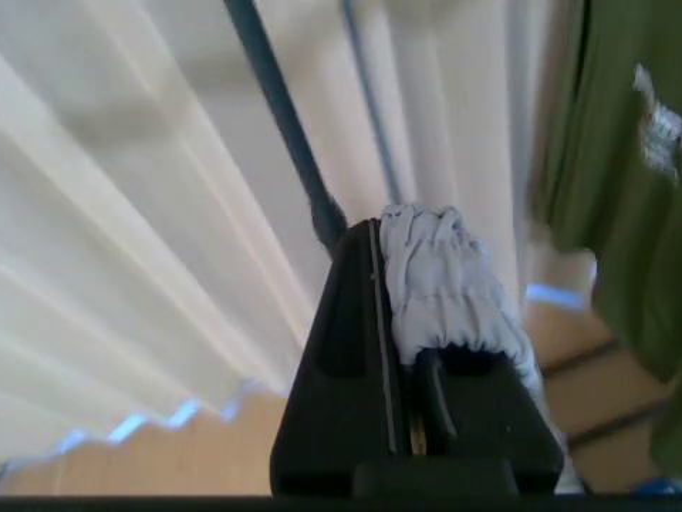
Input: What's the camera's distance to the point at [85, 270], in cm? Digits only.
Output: 75.5
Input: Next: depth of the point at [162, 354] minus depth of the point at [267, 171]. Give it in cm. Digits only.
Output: 36.5
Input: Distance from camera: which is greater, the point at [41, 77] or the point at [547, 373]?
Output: point at [547, 373]
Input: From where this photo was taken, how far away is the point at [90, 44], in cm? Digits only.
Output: 49.4
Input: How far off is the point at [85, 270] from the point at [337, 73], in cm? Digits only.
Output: 52.5
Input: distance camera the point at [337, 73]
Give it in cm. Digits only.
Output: 53.5
